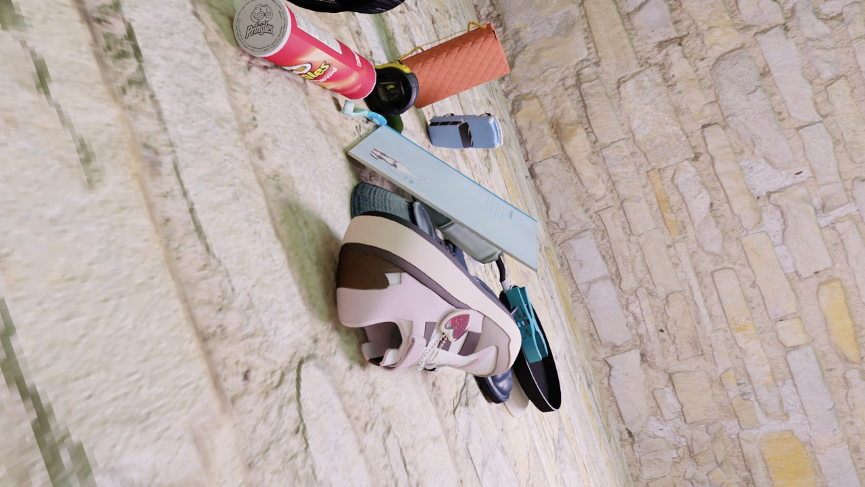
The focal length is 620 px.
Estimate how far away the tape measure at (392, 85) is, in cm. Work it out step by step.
Edges: (396, 60), (396, 115)
Actual size across the line of sight ≈ 7.2 cm
Apparent size = 115 - 60 = 55 px
Distance = focal length · actual size / apparent size = 620 · 7.2 / 55 = 81.2 cm
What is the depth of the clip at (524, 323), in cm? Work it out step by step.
Edges: (514, 285), (539, 361)
Actual size across the line of sight ≈ 13.0 cm
Apparent size = √((539 - 514)² + (361 - 285)²) = 80 px
Distance = focal length · actual size / apparent size = 620 · 13.0 / 80 = 100.8 cm
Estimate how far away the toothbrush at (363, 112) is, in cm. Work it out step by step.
Edges: (343, 104), (386, 125)
Actual size across the line of sight ≈ 5.9 cm
Apparent size = √((386 - 343)² + (125 - 104)²) = 48 px
Distance = focal length · actual size / apparent size = 620 · 5.9 / 48 = 76.2 cm
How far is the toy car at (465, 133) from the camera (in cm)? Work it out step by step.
Edges: (427, 131), (502, 131)
Actual size across the line of sight ≈ 12.9 cm
Apparent size = 502 - 427 = 75 px
Distance = focal length · actual size / apparent size = 620 · 12.9 / 75 = 106.6 cm
